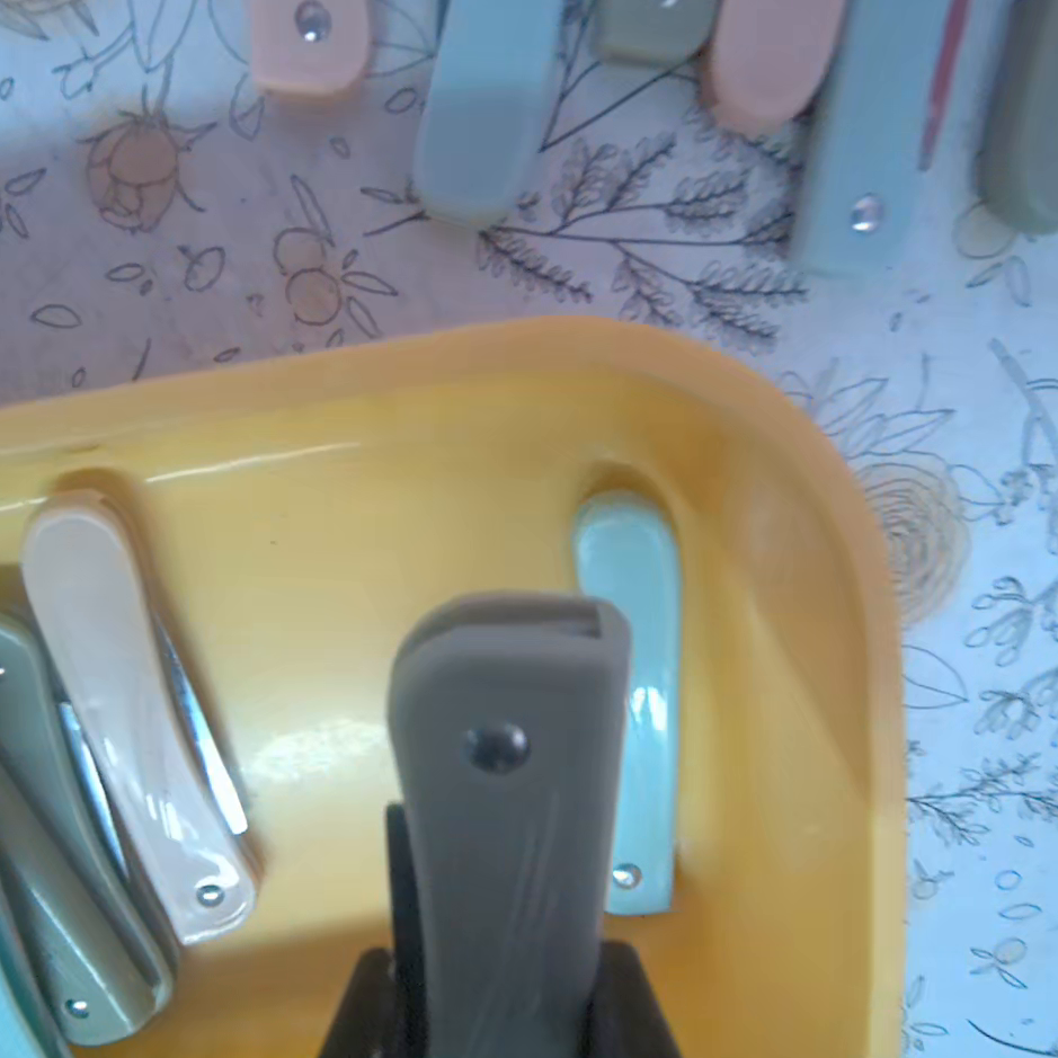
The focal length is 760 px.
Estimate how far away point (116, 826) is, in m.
0.170
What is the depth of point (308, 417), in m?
0.155
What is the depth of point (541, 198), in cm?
15.0
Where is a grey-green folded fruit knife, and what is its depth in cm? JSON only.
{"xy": [506, 837], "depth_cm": 7.7}
